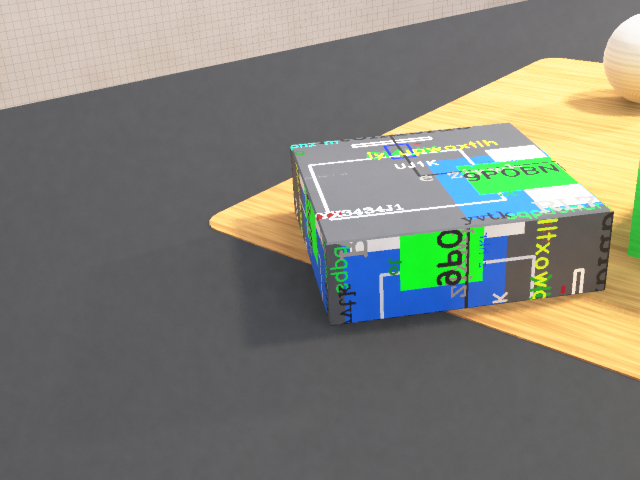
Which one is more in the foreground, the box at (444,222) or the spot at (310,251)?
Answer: the box at (444,222)
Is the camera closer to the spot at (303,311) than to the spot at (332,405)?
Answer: no
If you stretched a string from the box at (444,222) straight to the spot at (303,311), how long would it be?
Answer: about 7.6 cm
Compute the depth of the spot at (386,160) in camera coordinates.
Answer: about 42.5 cm
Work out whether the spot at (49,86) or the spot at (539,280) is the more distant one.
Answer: the spot at (49,86)
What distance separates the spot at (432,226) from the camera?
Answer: about 35.2 cm
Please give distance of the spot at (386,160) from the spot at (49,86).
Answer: about 252.4 cm
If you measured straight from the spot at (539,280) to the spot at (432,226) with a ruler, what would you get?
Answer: about 5.8 cm
